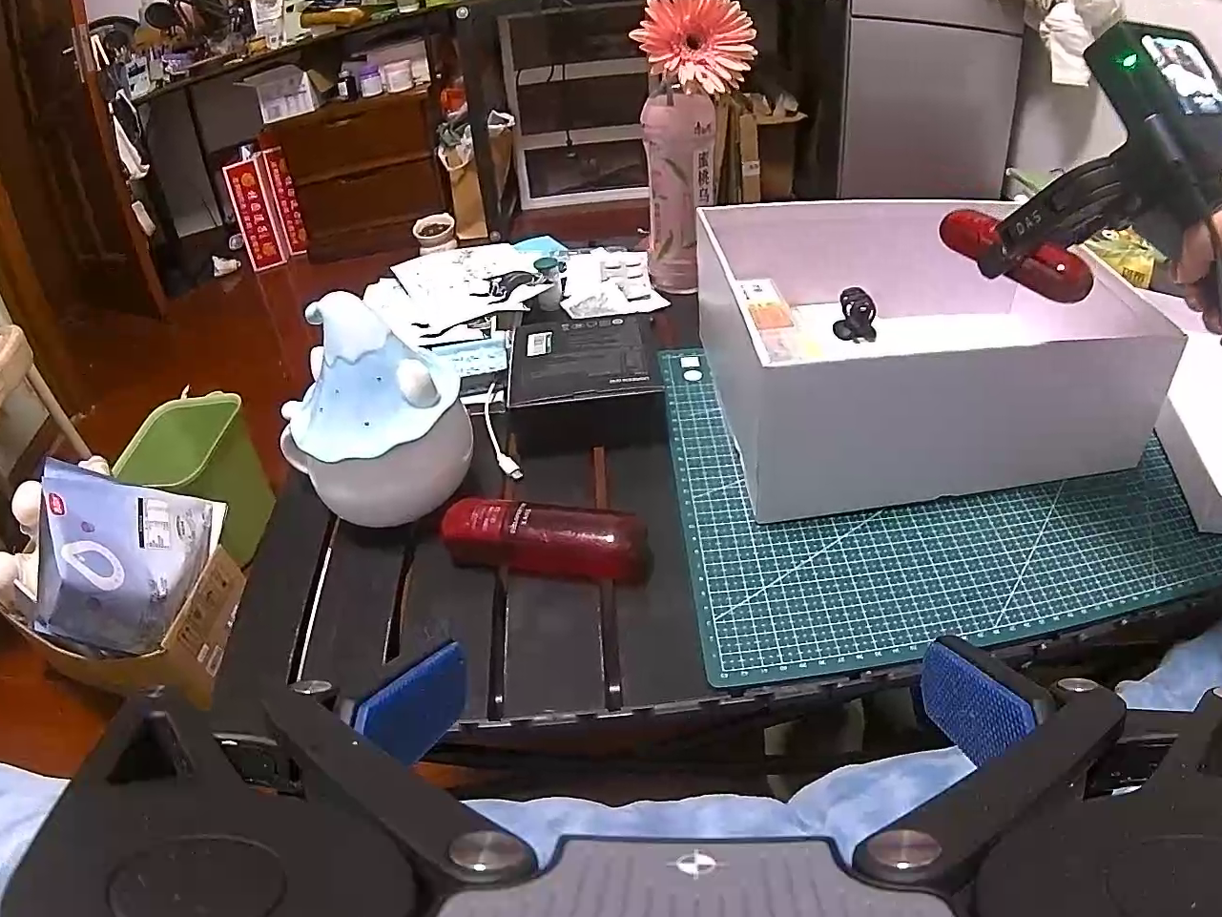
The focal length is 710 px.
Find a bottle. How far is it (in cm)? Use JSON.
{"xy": [548, 540], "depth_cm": 37.4}
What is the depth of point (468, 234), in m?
1.846
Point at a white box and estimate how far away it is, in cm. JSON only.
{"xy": [983, 385], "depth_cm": 36.3}
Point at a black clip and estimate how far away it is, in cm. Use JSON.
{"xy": [855, 302], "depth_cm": 49.8}
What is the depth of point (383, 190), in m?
1.758
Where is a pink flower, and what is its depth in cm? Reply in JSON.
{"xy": [696, 35], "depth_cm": 47.0}
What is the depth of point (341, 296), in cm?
35.2
